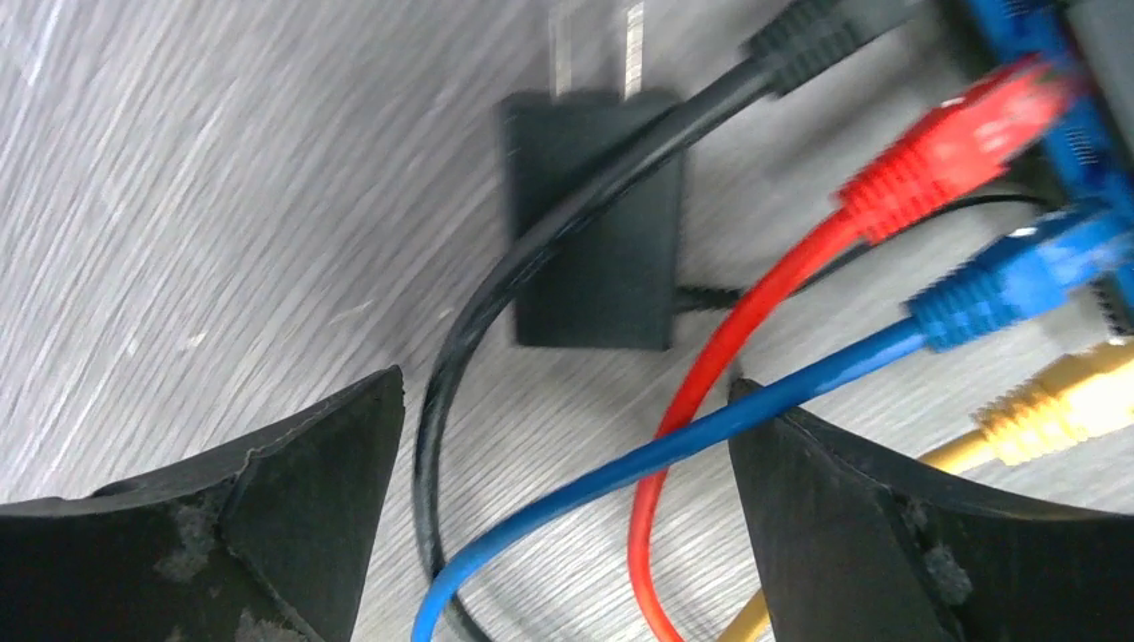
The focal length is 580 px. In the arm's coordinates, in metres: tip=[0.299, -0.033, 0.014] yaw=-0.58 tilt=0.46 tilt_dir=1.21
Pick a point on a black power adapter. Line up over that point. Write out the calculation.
Black power adapter: pixel (594, 220)
Spot straight below the gripper: (560, 380)
Gap right in the picture ≈ 0.010 m
Gap up in the picture ≈ 0.047 m
Picture right, in the arm's axes = (cos(yaw), sin(yaw)) = (cos(-0.58), sin(-0.58)) = (0.836, -0.548)
Picture up, in the arm's axes = (-sin(yaw), cos(yaw)) = (0.548, 0.836)
Move = gap right * picture right + gap up * picture up = 0.010 * (0.836, -0.548) + 0.047 * (0.548, 0.836) = (0.034, 0.034) m
New position = tip + move = (0.299, -0.033) + (0.034, 0.034) = (0.333, 0.001) m
Length of the move = sqrt(0.034^2 + 0.034^2) = 0.048 m
Lined up already (within 0.02 m)? 0.048 >= 0.02, so no
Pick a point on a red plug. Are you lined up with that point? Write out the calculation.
Red plug: pixel (958, 147)
Spot straight below the gripper: (560, 380)
Gap right in the picture ≈ 0.073 m
Gap up in the picture ≈ 0.063 m
Picture right, in the arm's axes = (cos(yaw), sin(yaw)) = (cos(-0.58), sin(-0.58)) = (0.836, -0.548)
Picture up, in the arm's axes = (-sin(yaw), cos(yaw)) = (0.548, 0.836)
Move = gap right * picture right + gap up * picture up = 0.073 * (0.836, -0.548) + 0.063 * (0.548, 0.836) = (0.096, 0.013) m
New position = tip + move = (0.299, -0.033) + (0.096, 0.013) = (0.395, -0.020) m
Length of the move = sqrt(0.096^2 + 0.013^2) = 0.097 m
Lined up (within 0.02 m)? 0.097 >= 0.02, so no
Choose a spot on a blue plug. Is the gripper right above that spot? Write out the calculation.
Blue plug: pixel (1018, 276)
Spot straight below the gripper: (560, 380)
Gap right in the picture ≈ 0.083 m
Gap up in the picture ≈ 0.045 m
Picture right, in the arm's axes = (cos(yaw), sin(yaw)) = (cos(-0.58), sin(-0.58)) = (0.836, -0.548)
Picture up, in the arm's axes = (-sin(yaw), cos(yaw)) = (0.548, 0.836)
Move = gap right * picture right + gap up * picture up = 0.083 * (0.836, -0.548) + 0.045 * (0.548, 0.836) = (0.094, -0.008) m
New position = tip + move = (0.299, -0.033) + (0.094, -0.008) = (0.393, -0.041) m
Length of the move = sqrt(0.094^2 + (-0.008)^2) = 0.094 m
Lined up (within 0.02 m)? 0.094 >= 0.02, so no
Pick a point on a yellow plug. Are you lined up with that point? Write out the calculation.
Yellow plug: pixel (1057, 401)
Spot straight below the gripper: (560, 380)
Gap right in the picture ≈ 0.099 m
Gap up in the picture ≈ 0.020 m (measured in the arm's xy plane; from this camera angle, the point appears below the landing spot)
Picture right, in the arm's axes = (cos(yaw), sin(yaw)) = (cos(-0.58), sin(-0.58)) = (0.836, -0.548)
Picture up, in the arm's axes = (-sin(yaw), cos(yaw)) = (0.548, 0.836)
Move = gap right * picture right + gap up * picture up = 0.099 * (0.836, -0.548) + 0.020 * (0.548, 0.836) = (0.094, -0.038) m
New position = tip + move = (0.299, -0.033) + (0.094, -0.038) = (0.393, -0.071) m
Length of the move = sqrt(0.094^2 + (-0.038)^2) = 0.101 m
Lined up (within 0.02 m)? 0.101 >= 0.02, so no
